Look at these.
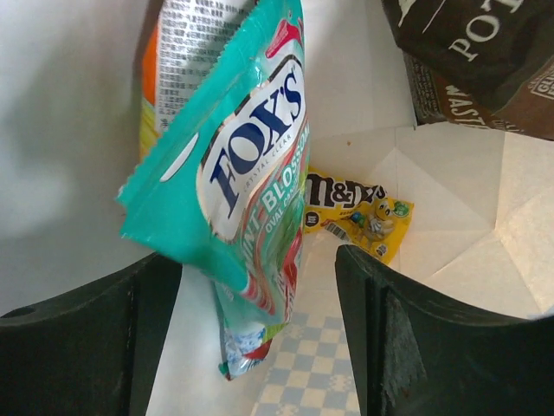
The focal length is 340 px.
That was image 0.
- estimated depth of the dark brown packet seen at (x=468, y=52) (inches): 6.5
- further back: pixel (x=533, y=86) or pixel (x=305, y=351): pixel (x=305, y=351)
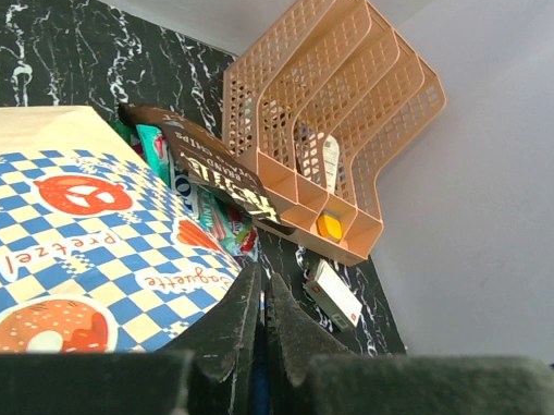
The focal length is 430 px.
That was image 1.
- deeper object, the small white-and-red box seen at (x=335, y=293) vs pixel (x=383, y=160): pixel (x=383, y=160)
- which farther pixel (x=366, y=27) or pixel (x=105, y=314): pixel (x=366, y=27)
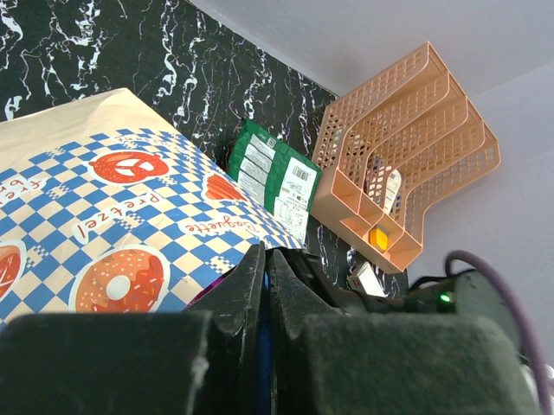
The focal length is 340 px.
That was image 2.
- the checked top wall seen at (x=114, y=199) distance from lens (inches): 8.3
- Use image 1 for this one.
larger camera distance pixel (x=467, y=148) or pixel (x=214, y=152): pixel (x=467, y=148)
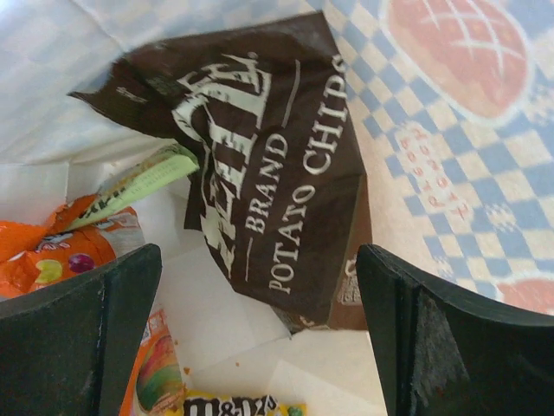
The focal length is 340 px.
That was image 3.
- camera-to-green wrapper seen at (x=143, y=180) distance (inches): 8.1
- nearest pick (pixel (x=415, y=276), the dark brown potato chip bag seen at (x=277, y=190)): pixel (x=415, y=276)
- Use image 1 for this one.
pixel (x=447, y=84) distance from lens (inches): 35.1
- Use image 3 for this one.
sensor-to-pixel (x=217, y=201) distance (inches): 8.9
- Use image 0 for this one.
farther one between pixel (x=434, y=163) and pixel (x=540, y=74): pixel (x=434, y=163)
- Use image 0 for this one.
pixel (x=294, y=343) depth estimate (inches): 8.4
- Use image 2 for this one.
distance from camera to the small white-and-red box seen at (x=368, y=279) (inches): 28.7
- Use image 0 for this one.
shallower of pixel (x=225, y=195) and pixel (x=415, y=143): pixel (x=225, y=195)
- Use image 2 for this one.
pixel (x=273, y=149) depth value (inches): 25.1
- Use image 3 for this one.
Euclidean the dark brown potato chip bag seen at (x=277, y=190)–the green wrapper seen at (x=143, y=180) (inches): 3.2
